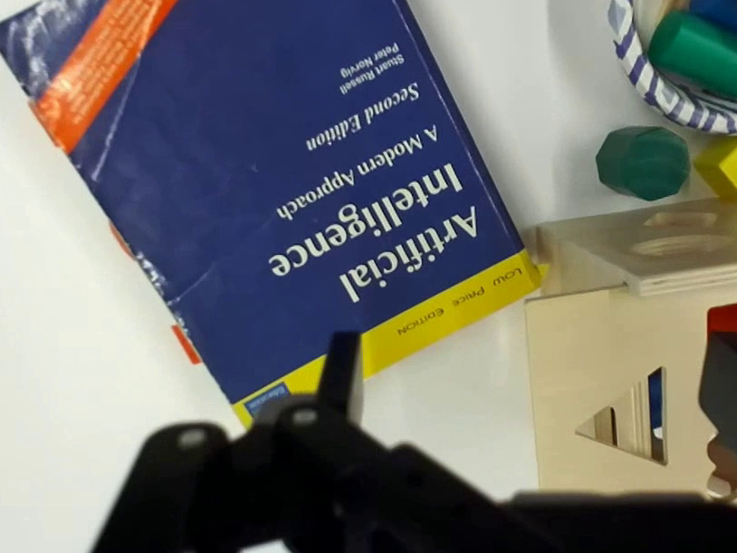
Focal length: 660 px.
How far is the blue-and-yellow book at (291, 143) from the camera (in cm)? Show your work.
Physical size ≈ 18.3 cm
Edges: (118, 232), (437, 69)
Size in the image = √((437 - 118)² + (232 - 69)²) = 358 px
Depth = focal length · physical size / size in the image = 660 · 18.3 / 358 = 33.7 cm
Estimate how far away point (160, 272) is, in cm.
34.6
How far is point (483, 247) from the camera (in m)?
0.363
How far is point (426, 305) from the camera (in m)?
0.368
